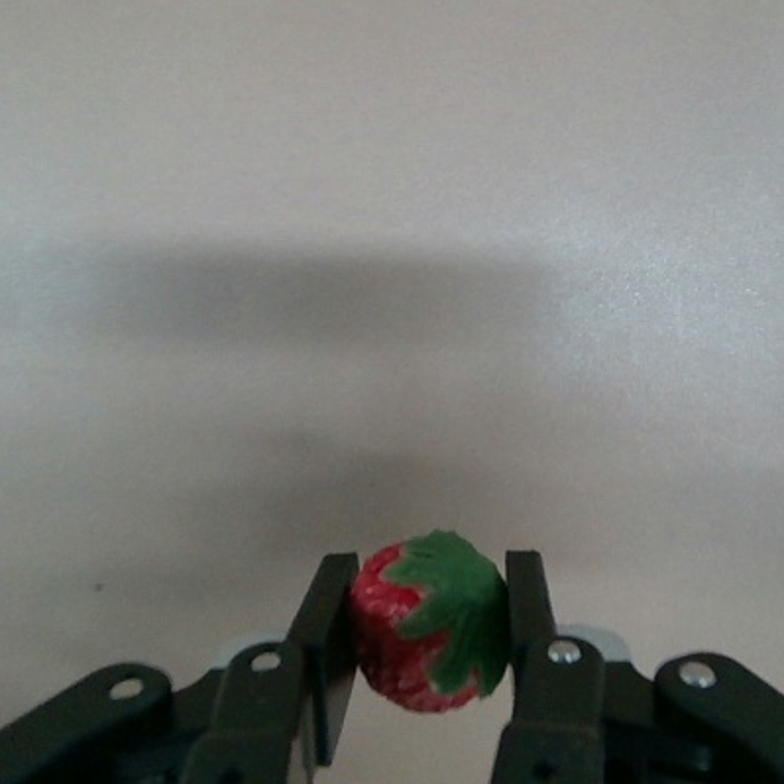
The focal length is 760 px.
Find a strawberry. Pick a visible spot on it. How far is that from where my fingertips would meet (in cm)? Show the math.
Where the fingertips would meet: pixel (432, 592), depth ≈ 16.4 cm
Strawberry: pixel (431, 623), depth ≈ 13.4 cm
Forward = object depth − fingertip depth = 13.4 − 16.4 = -3.0 cm
Right of the fingertips ≈ 0.2 cm
Down from the fingertips ≈ -0.5 cm
Straight-line distance = √(forward² + right² + down²) = √((-3.0)² + 0.2² + (-0.5)²) = 3.0 cm
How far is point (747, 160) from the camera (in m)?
0.253
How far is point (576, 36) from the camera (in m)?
0.255
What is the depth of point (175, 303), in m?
0.261
